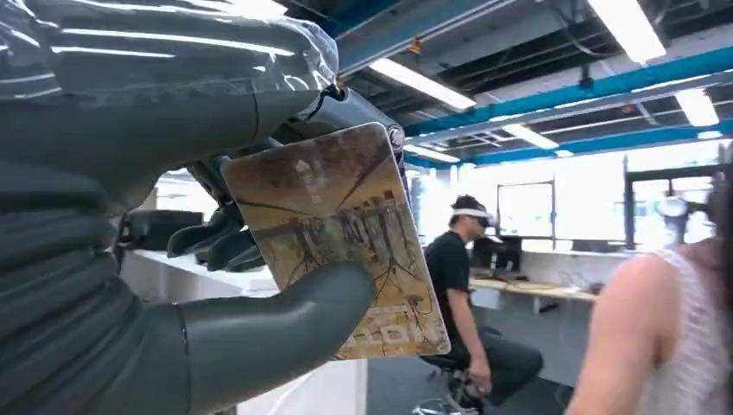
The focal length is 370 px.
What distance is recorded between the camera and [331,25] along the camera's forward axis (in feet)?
9.305

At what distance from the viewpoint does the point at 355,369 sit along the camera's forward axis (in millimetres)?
580

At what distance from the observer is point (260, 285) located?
498 millimetres

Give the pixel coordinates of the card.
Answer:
(341,234)
